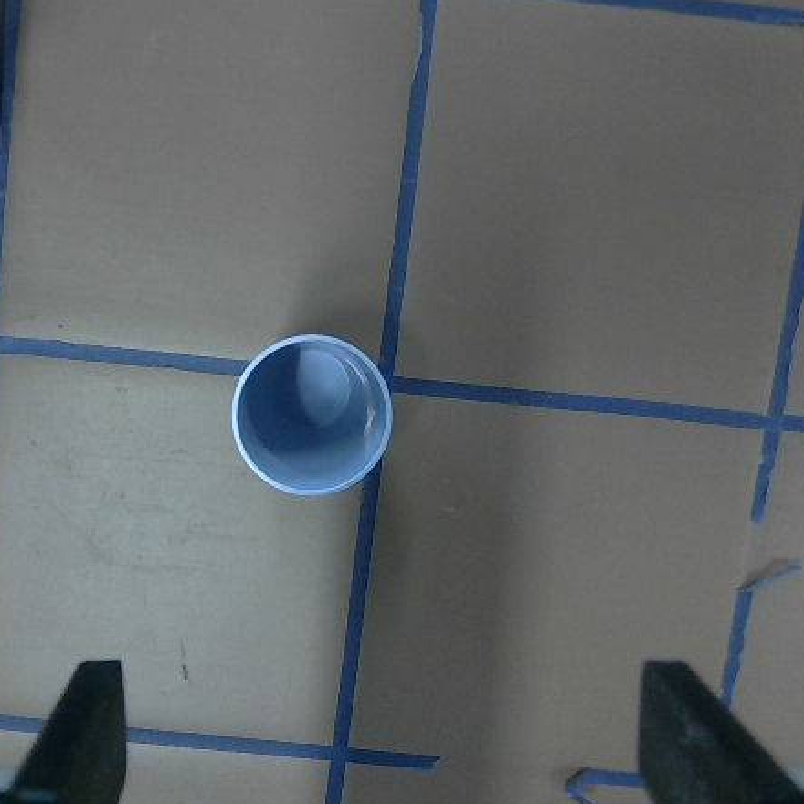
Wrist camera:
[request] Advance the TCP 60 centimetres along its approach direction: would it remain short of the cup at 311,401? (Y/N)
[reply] N.
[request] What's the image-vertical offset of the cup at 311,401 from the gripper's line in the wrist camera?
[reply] 0.3 centimetres up.
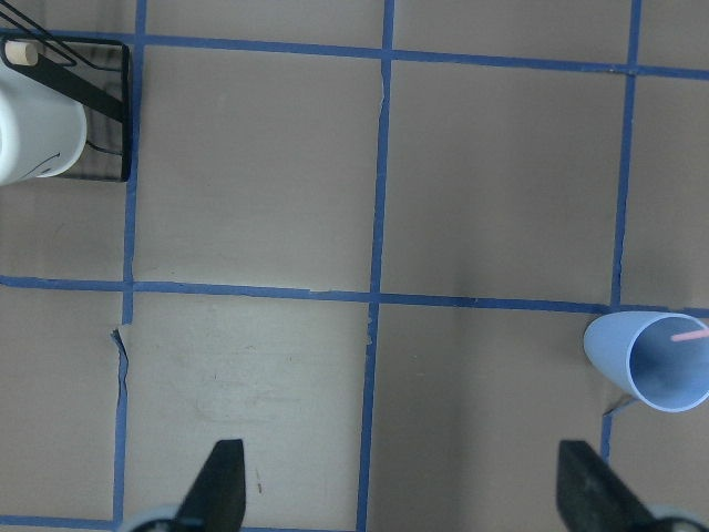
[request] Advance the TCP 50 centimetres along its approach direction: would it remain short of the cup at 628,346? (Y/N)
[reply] N.
